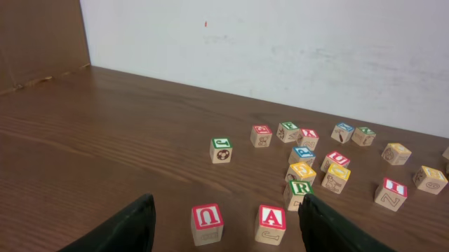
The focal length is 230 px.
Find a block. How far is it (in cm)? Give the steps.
Pixel: (270, 225)
Edge pixels: (255, 223), (285, 227)
Size in the image = √((285 − 255)² + (227 − 223)²) = 30 px
True size ≈ 3.3 cm
Depth = focal length × true size ÷ size in the image = 230 × 3.3 ÷ 30 = 25.3 cm
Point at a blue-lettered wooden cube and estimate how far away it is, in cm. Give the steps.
Pixel: (344, 130)
Edge pixels: (338, 141), (346, 124)
Size in the image = √((346 − 338)² + (141 − 124)²) = 19 px
True size ≈ 4.0 cm
Depth = focal length × true size ÷ size in the image = 230 × 4.0 ÷ 19 = 48.4 cm
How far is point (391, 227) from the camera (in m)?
0.306
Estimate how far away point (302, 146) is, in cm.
39.5
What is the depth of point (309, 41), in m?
0.535
